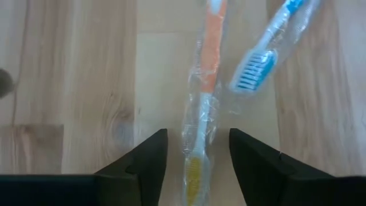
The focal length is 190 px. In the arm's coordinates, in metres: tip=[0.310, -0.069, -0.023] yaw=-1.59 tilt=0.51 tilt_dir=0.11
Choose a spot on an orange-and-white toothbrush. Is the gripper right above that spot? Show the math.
Orange-and-white toothbrush: pixel (209, 63)
Spot straight below the gripper: (201, 136)
Offset right in the image ≈ 0.004 m
Offset up in the image ≈ 0.041 m
Image right, in the arm's axes = (cos(yaw), sin(yaw)) = (cos(-1.59), sin(-1.59)) = (-0.019, -1.000)
Image up, in the arm's axes = (-sin(yaw), cos(yaw)) = (1.000, -0.019)
Move = offset right × image right + offset up × image up = 0.004 × (-0.019, -1.000) + 0.041 × (1.000, -0.019) = (0.041, -0.005) m
Goal = tip + move = (0.310, -0.069) + (0.041, -0.005) = (0.351, -0.074) m
Length of the move = √(0.041² + (-0.005)²) = 0.041 m
Lined up (within 0.02 m)? 0.041 ≥ 0.02, so no
